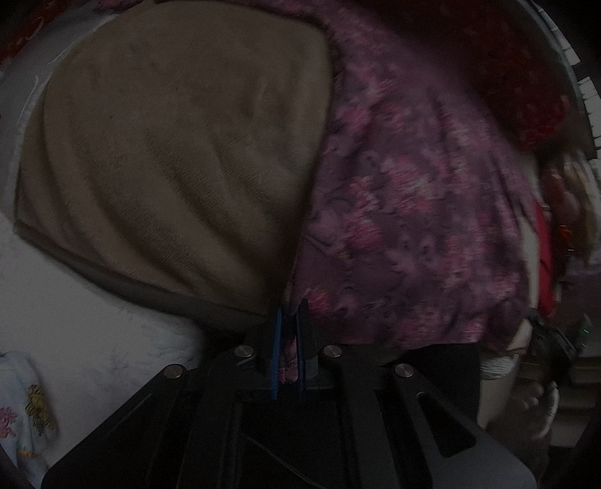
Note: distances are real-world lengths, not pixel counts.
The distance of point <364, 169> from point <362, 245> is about 45 millimeters.
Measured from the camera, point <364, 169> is 130 millimeters away.
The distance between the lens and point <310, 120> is 135 millimeters.
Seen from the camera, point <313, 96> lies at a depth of 137 millimeters.
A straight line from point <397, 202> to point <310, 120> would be 78 millimeters long.
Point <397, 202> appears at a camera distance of 137 millimeters.
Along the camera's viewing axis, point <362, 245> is 133 millimeters out.
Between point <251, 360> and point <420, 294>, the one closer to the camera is point <251, 360>.
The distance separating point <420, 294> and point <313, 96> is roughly 157 millimeters.
